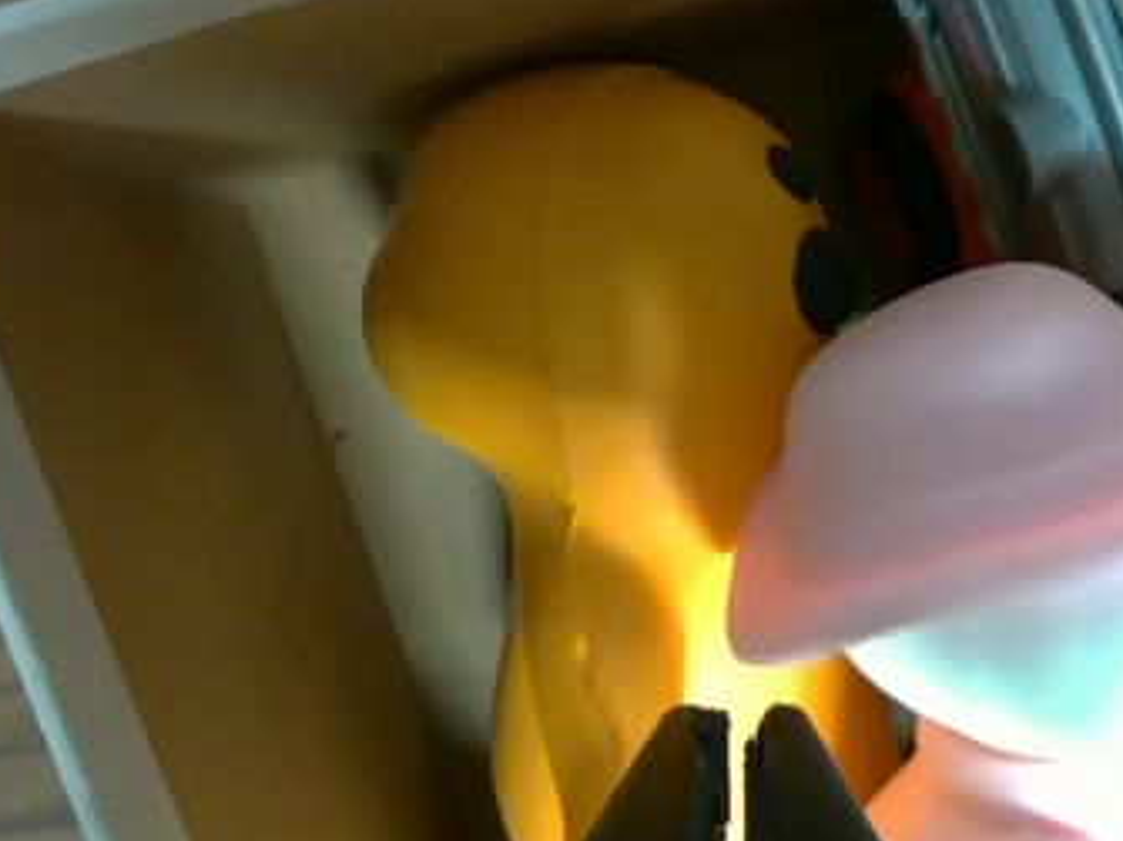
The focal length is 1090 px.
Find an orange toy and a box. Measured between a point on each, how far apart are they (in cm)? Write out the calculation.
Orange toy: at (611, 256), depth ≈ 12.7 cm
Box: at (112, 155), depth ≈ 13.2 cm
Offset in the image plane ≈ 6.3 cm
Depth offset = 13.2 − 12.7 = 0.5 cm
Total distance = √(offset in the image plane² + depth offset²) = √(6.3² + 0.5²) = 6.3 cm
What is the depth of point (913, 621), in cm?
10.2
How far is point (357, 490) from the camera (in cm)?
19.4
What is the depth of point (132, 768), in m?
0.102
